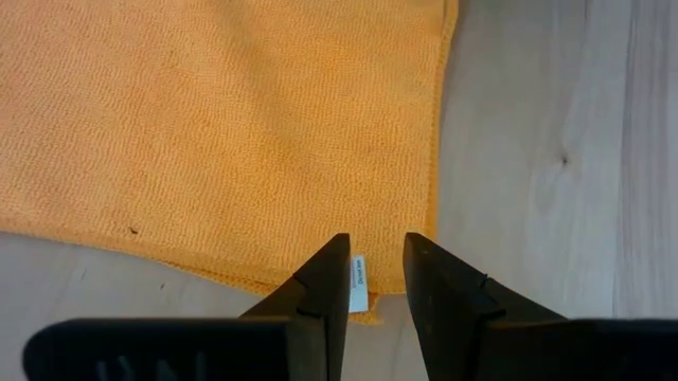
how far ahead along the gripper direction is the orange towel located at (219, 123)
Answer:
approximately 7.4 cm
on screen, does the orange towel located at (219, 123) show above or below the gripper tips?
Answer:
above
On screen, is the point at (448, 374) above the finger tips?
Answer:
no
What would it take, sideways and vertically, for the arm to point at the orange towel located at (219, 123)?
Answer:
left by 7.1 cm and up by 3.0 cm
